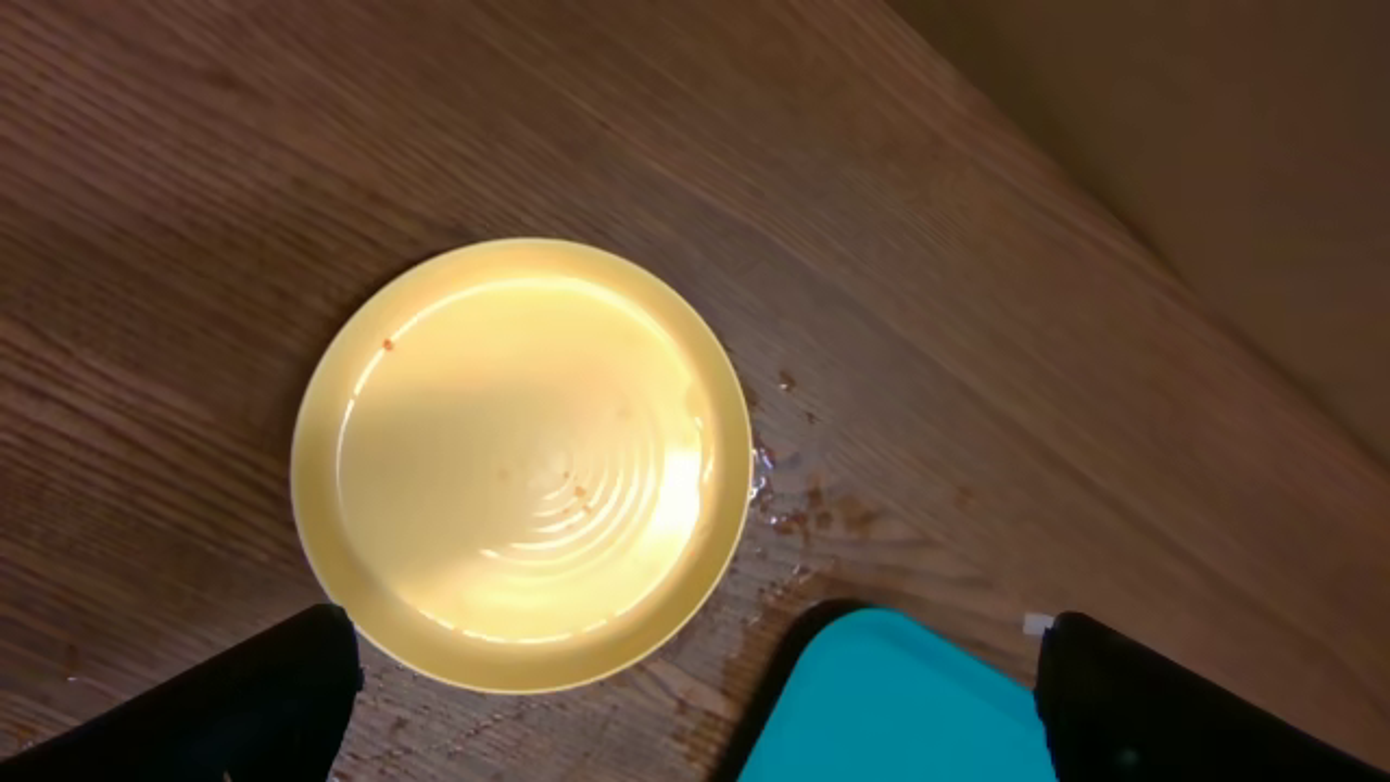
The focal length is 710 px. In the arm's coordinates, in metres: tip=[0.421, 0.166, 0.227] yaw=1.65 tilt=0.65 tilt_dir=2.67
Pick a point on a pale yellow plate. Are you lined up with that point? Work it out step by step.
Pale yellow plate: at (522, 455)
Spot straight below the gripper: (502, 512)
Error right in the image: about 0.008 m
Error up in the image: about 0.025 m
Image right, in the arm's axes = (cos(yaw), sin(yaw)) = (cos(1.65), sin(1.65)) = (-0.079, 0.997)
Image up, in the arm's axes = (-sin(yaw), cos(yaw)) = (-0.997, -0.079)
Move = error right * image right + error up * image up = 0.008 * (-0.079, 0.997) + 0.025 * (-0.997, -0.079) = (-0.026, 0.006) m
New position = tip + move = (0.421, 0.166) + (-0.026, 0.006) = (0.395, 0.172) m
Length of the move = sqrt((-0.026)^2 + 0.006^2) = 0.027 m
Lined up (within 0.02 m)? 0.027 >= 0.02, so no
